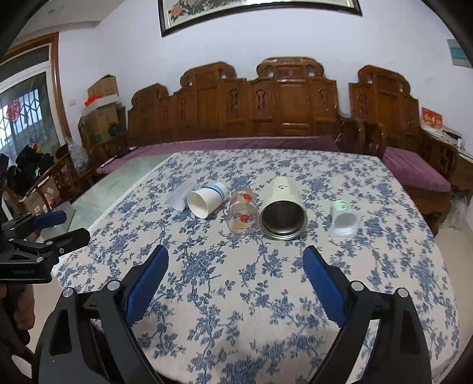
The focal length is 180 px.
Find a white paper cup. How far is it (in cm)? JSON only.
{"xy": [204, 200], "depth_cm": 39.7}
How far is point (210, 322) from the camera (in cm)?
22.4
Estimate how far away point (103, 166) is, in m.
1.39
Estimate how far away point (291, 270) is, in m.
0.28
